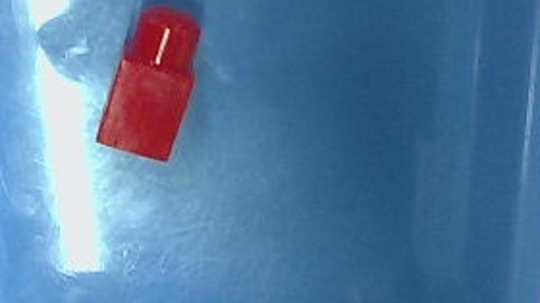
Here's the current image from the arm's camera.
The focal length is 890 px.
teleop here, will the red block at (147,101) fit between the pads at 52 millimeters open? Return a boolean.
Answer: True
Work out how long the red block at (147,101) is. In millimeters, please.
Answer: 59 millimeters.
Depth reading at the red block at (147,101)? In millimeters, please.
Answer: 348 millimeters.
